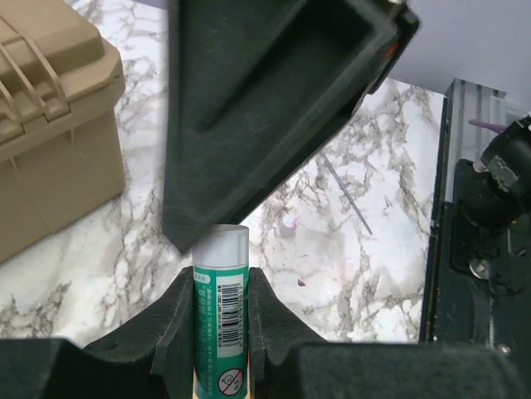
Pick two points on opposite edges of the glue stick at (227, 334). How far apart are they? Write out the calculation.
Physical size ≈ 1.1 cm
Edges: (195, 334), (246, 334)
Apparent size = 246 - 195 = 51 px
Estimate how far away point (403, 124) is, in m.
0.594
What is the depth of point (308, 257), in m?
0.445
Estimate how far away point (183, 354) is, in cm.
6.8
